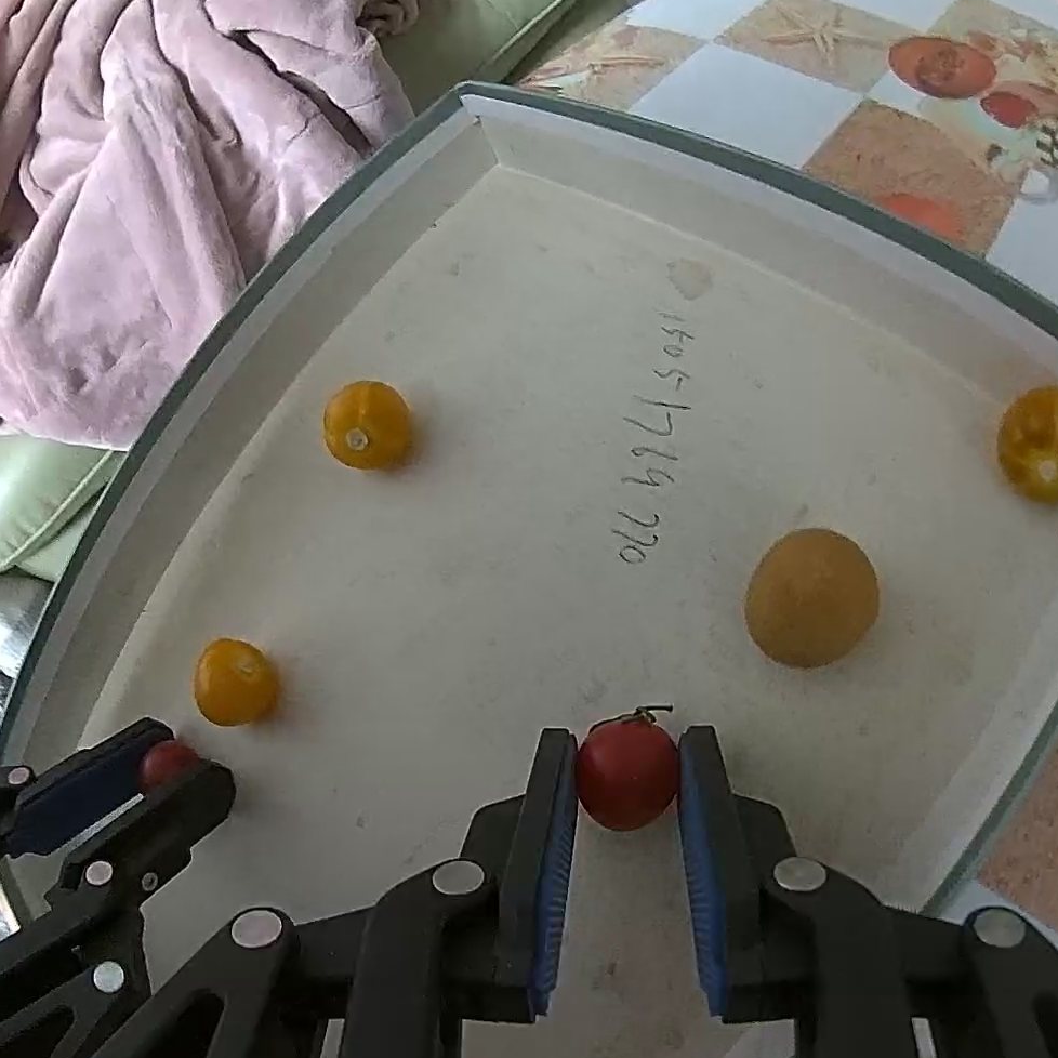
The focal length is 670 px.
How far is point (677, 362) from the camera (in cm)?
15.1
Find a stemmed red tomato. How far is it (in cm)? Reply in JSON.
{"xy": [627, 775], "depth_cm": 11.1}
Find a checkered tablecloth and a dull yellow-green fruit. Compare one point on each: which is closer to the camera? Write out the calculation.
Checkered tablecloth: pixel (1018, 201), depth: about 15.4 cm
Dull yellow-green fruit: pixel (811, 596), depth: about 11.2 cm
Compare the depths: 11.2 < 15.4
Closer to the camera: dull yellow-green fruit
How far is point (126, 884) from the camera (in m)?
0.101
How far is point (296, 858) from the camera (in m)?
0.141
